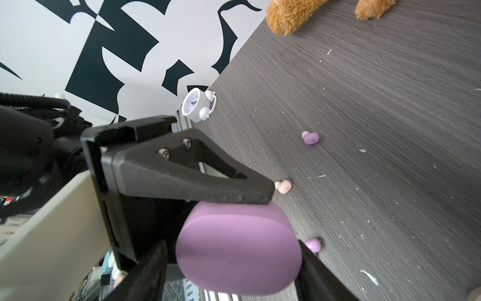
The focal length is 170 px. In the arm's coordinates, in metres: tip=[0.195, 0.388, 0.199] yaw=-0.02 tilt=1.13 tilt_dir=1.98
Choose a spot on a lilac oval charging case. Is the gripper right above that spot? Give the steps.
Lilac oval charging case: at (238, 248)
Spot straight below the gripper: (228, 248)
Offset right in the image ≈ 0.016 m
Offset up in the image ≈ -0.001 m
Image right, in the arm's axes = (cos(yaw), sin(yaw)) = (cos(-0.02), sin(-0.02)) = (1.000, -0.020)
Image up, in the arm's axes = (-sin(yaw), cos(yaw)) = (0.020, 1.000)
Move = offset right × image right + offset up × image up = 0.016 × (1.000, -0.020) + (-0.001) × (0.020, 1.000) = (0.016, -0.001) m
New position = tip + move = (0.195, 0.388) + (0.016, -0.001) = (0.211, 0.387) m
Distance to move = √(0.016² + (-0.001)²) = 0.016 m
Lined up (within 0.02 m)? 0.016 < 0.02, so yes
